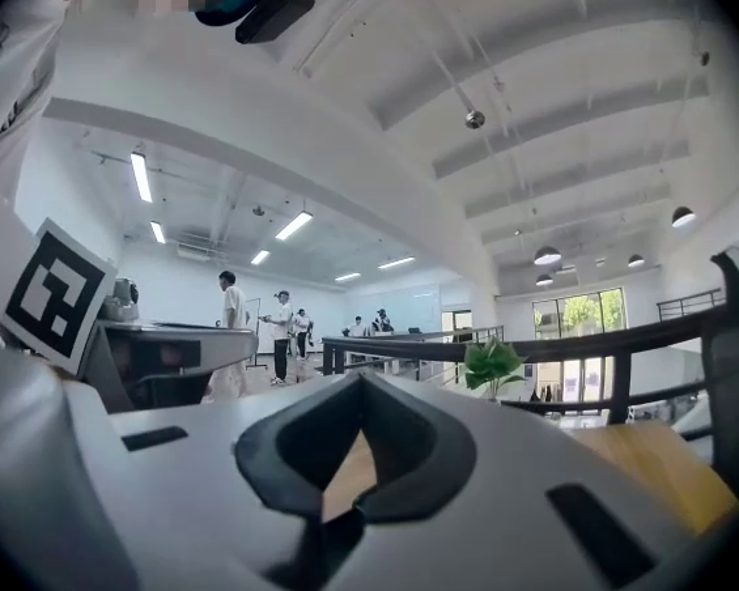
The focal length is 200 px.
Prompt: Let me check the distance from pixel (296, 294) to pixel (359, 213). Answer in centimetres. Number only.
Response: 455.5

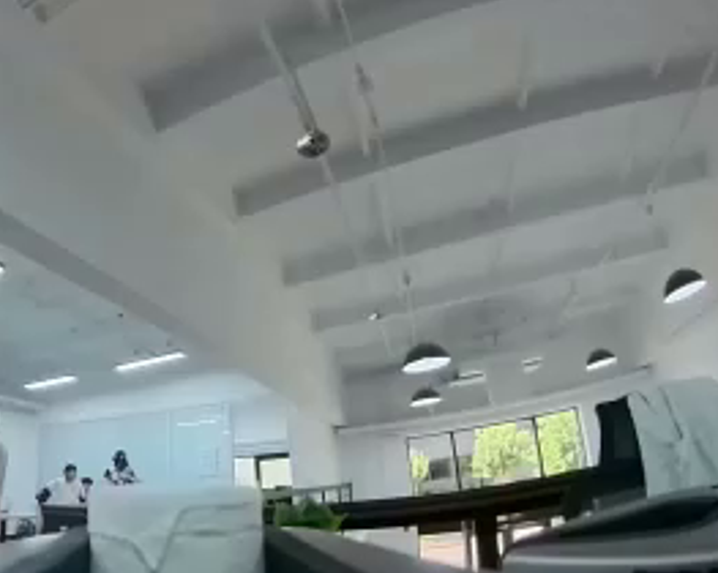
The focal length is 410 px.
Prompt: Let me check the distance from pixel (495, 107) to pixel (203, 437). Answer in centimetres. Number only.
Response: 537.5

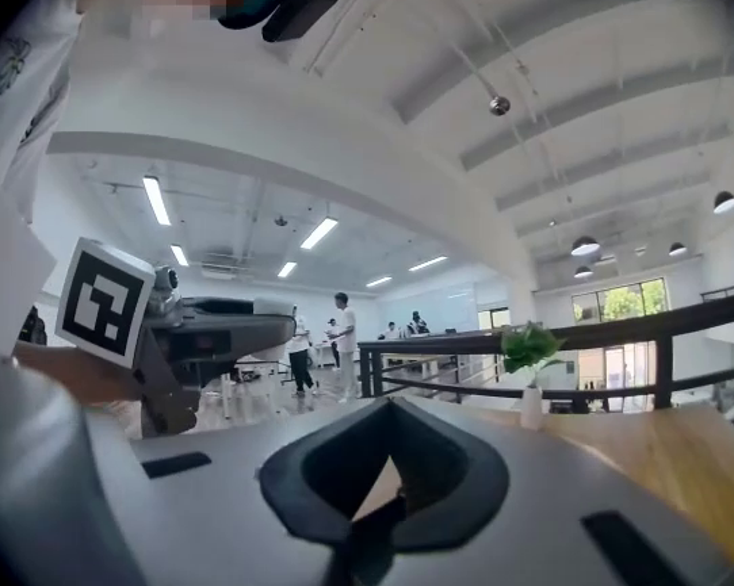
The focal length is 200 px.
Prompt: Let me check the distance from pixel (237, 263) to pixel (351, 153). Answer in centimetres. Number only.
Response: 506.0

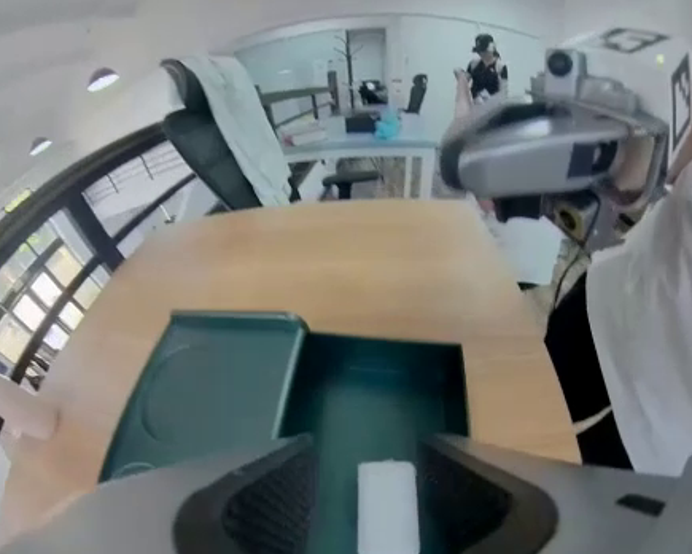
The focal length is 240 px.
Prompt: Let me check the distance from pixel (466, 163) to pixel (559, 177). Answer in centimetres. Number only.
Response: 5.2

